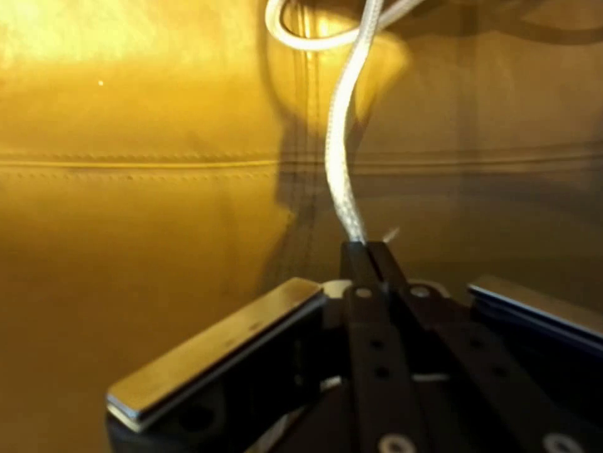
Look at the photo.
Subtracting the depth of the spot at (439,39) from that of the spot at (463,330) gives -12.1 centimeters.
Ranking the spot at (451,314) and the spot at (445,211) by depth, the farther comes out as the spot at (445,211).
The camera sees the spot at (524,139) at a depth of 22.4 centimeters.
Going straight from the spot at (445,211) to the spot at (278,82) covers 10.9 centimeters.
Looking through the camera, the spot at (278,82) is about 24.6 centimeters away.
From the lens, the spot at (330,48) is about 23.4 centimeters away.
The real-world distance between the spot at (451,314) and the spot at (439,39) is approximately 15.7 centimeters.
